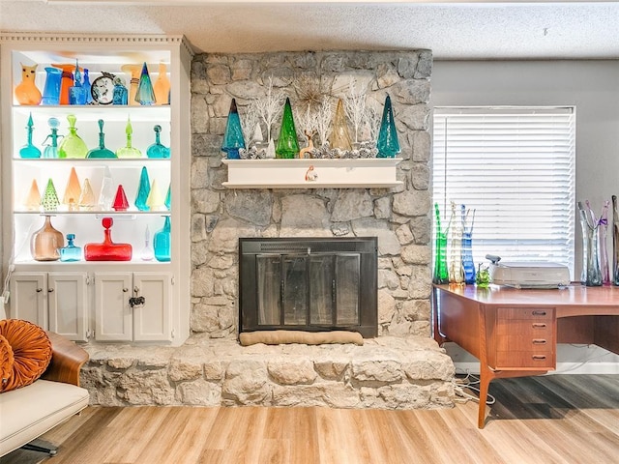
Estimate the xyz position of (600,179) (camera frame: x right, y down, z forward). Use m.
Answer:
(2.18, -0.40, 3.32)

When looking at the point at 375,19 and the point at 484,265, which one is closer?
the point at 375,19

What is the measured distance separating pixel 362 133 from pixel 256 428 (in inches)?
77.1

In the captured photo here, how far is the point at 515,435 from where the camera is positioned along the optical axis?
7.75ft

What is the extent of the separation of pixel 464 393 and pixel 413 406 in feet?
1.32

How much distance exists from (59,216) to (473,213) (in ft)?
9.73

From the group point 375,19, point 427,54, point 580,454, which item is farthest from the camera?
point 427,54

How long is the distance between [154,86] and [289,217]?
131 cm

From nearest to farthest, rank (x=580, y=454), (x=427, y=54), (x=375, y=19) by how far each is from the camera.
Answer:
(x=580, y=454)
(x=375, y=19)
(x=427, y=54)

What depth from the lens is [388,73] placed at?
10.2ft

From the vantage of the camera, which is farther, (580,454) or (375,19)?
(375,19)

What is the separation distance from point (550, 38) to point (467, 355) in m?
2.27

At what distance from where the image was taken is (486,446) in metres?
2.24

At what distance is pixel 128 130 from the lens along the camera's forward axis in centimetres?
302

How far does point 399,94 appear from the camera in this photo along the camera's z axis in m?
3.11

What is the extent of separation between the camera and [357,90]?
3117mm

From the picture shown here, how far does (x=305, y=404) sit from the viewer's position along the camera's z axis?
268 cm

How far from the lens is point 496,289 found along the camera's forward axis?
2914 millimetres

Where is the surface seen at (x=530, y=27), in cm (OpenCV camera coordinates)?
(137, -126, 273)

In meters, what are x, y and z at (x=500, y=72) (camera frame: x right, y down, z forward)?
(1.43, -1.19, 3.30)

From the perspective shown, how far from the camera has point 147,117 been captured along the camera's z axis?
3.10 m

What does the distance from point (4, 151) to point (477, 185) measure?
328 cm

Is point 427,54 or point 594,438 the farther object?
point 427,54
